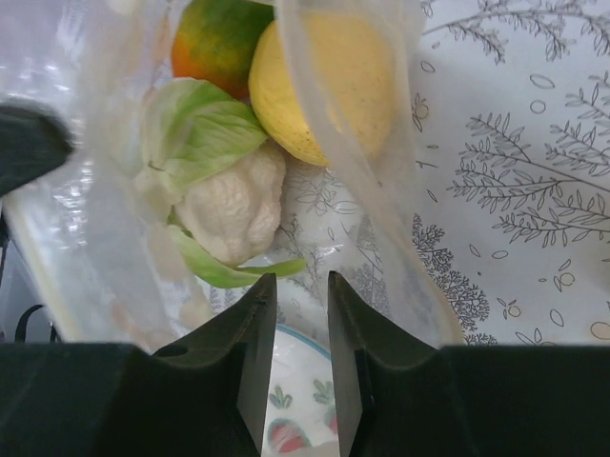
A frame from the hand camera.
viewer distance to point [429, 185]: 20.7 centimeters.
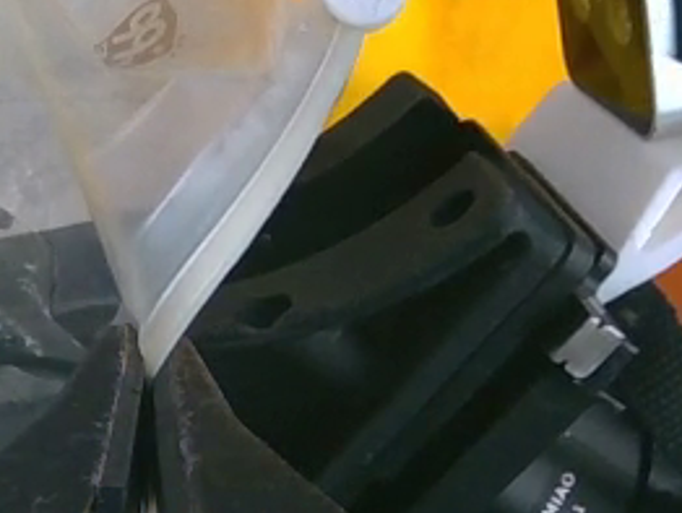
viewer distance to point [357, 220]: 19.9 centimeters.
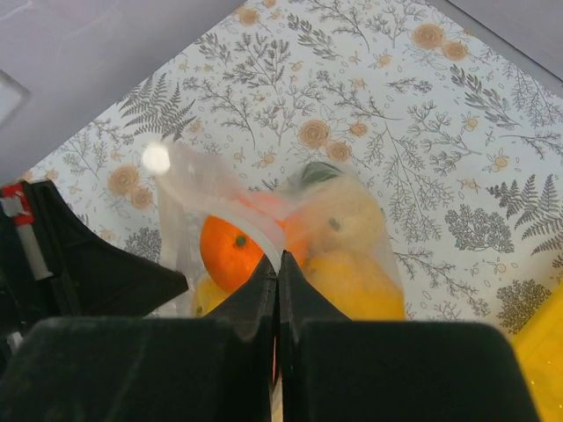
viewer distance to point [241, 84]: 48.0 centimeters.
